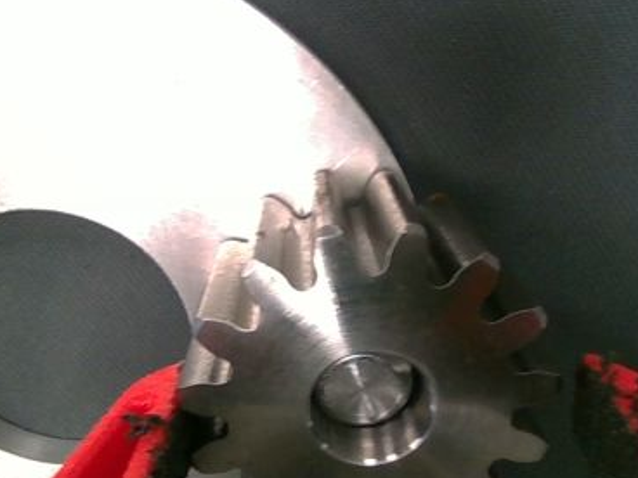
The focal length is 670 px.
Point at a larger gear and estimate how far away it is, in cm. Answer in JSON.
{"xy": [361, 380], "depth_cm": 8.8}
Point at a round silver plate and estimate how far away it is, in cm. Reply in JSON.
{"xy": [118, 94], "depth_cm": 10.6}
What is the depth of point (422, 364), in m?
0.082
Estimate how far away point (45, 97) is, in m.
0.105
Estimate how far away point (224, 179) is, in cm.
11.0
